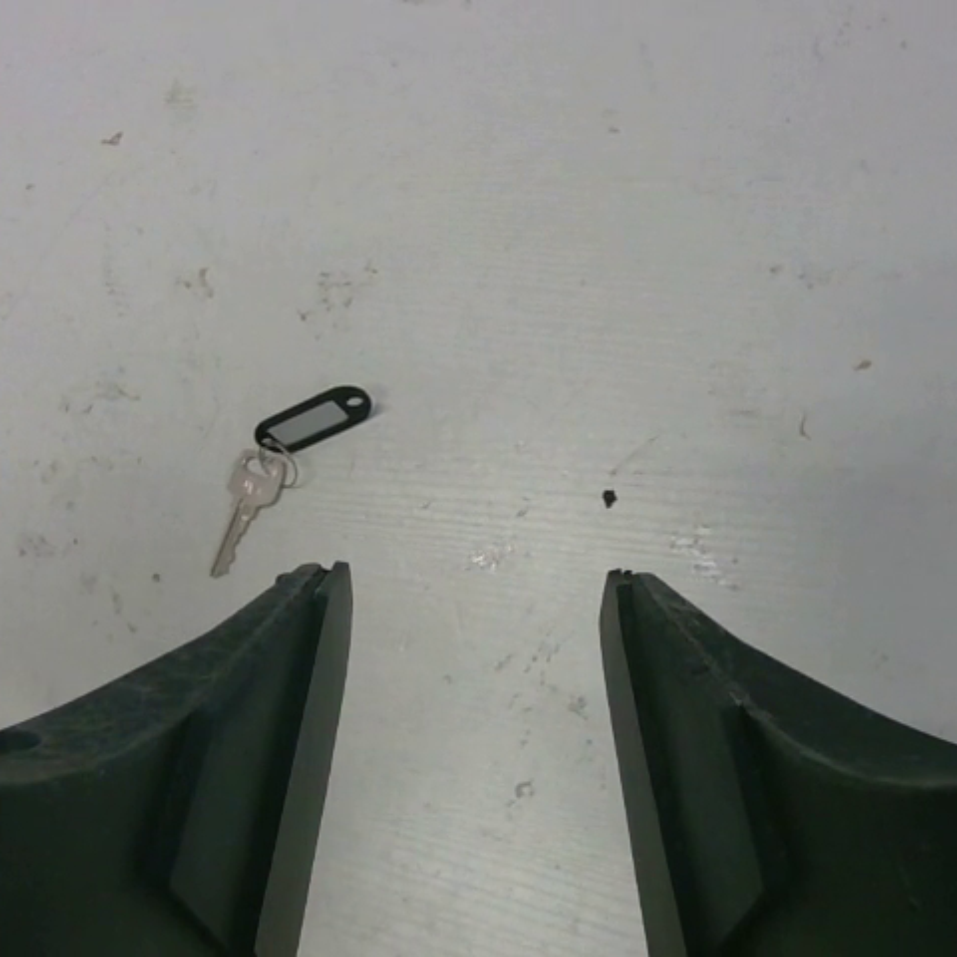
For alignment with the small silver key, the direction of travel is left.
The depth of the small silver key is 35.0 cm.
